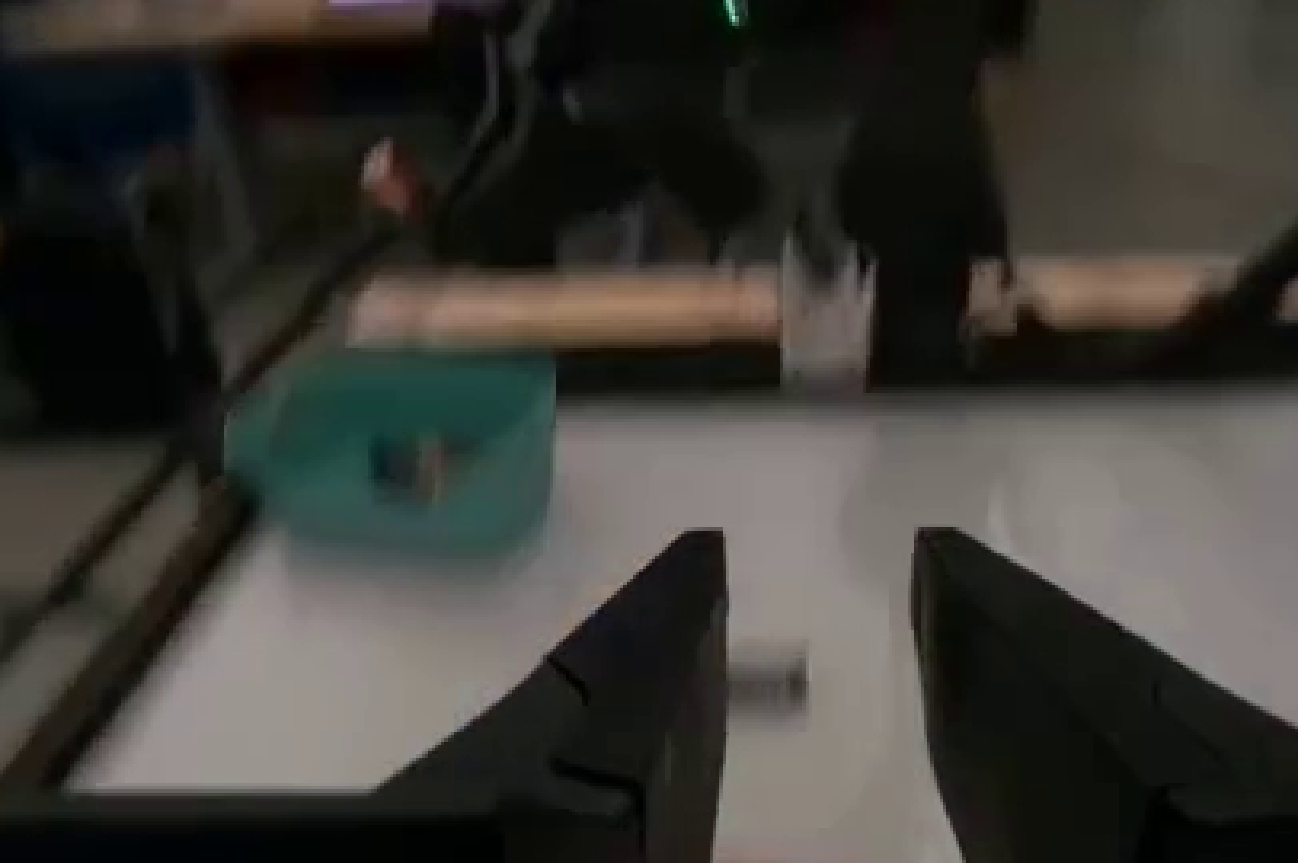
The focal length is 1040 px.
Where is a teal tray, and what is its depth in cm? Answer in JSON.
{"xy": [366, 401], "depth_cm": 58.0}
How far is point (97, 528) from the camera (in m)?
2.020
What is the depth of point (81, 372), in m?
2.235
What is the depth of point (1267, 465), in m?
0.525
